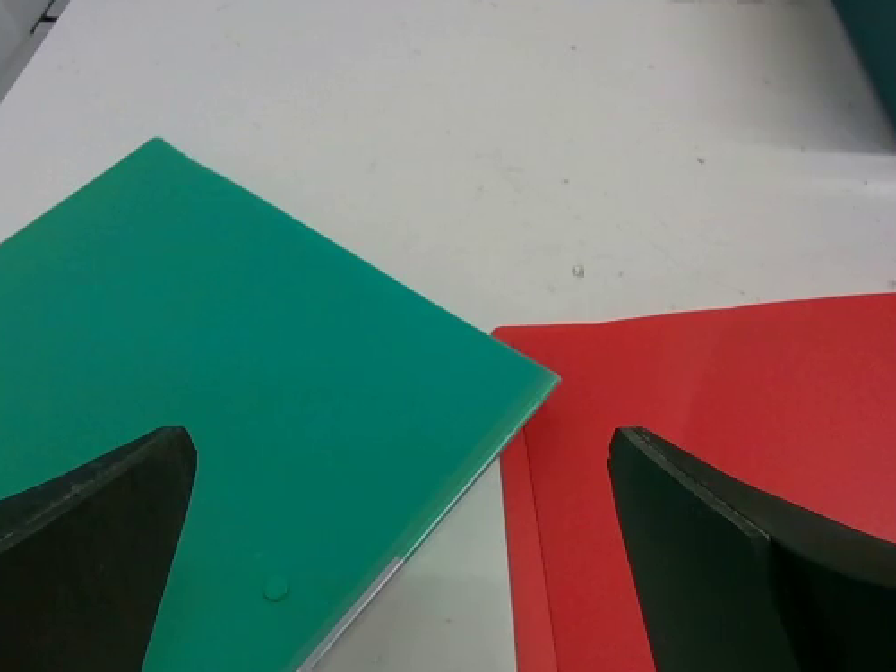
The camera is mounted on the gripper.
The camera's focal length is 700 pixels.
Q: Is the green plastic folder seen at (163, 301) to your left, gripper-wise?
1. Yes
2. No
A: 1
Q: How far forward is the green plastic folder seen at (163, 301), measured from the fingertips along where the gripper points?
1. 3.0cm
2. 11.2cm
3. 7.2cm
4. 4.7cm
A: 2
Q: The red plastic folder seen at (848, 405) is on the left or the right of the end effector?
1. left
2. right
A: 2
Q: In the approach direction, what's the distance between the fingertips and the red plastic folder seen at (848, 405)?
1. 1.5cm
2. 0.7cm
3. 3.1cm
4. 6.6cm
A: 4
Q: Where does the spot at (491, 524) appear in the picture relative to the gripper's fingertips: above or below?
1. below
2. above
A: 1
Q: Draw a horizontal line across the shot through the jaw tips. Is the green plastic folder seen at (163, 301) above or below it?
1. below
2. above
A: 2
